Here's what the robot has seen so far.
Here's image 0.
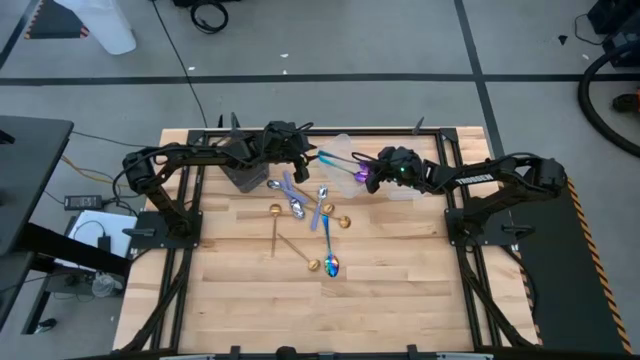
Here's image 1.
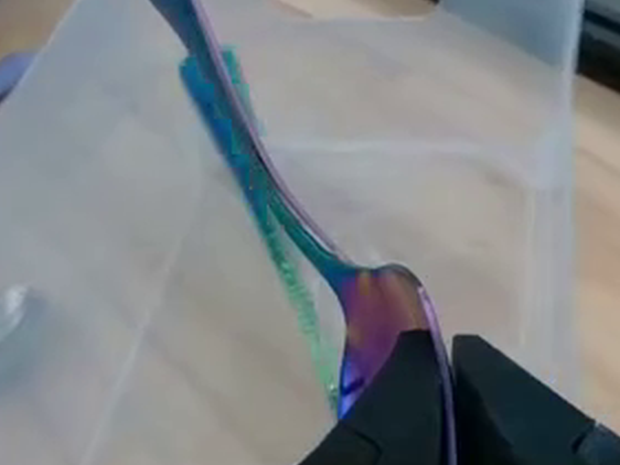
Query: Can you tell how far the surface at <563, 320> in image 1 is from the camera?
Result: 20.7 cm
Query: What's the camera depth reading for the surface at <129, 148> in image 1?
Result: 29.3 cm
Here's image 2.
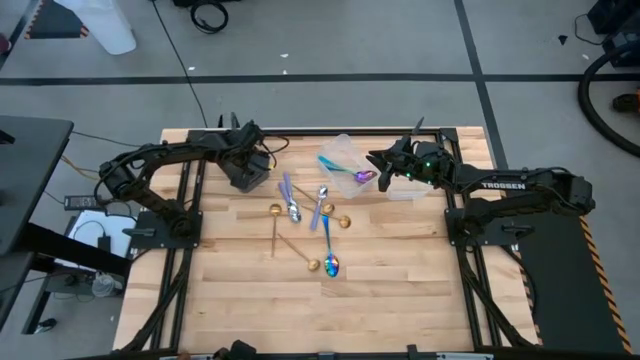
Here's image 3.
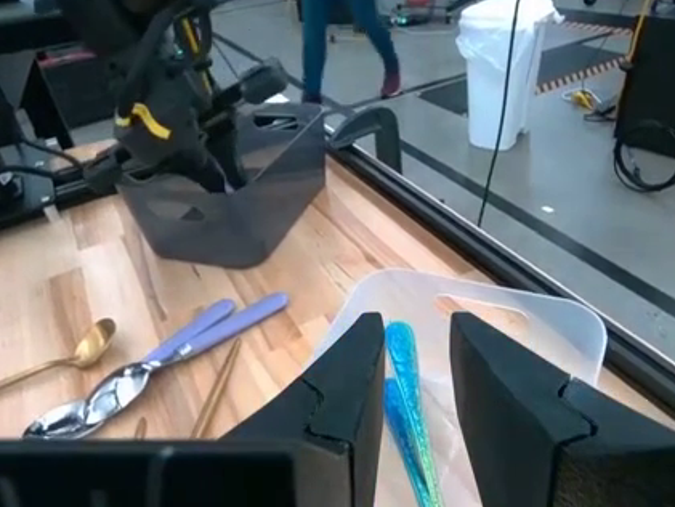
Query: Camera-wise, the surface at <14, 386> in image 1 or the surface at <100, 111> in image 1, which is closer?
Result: the surface at <14, 386> in image 1
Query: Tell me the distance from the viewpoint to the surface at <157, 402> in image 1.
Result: 21.7 cm
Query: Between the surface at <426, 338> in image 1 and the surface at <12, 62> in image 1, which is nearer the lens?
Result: the surface at <426, 338> in image 1
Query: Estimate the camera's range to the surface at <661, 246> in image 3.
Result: 164.6 cm
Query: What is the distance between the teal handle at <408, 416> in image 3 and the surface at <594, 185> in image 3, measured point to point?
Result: 200.6 cm
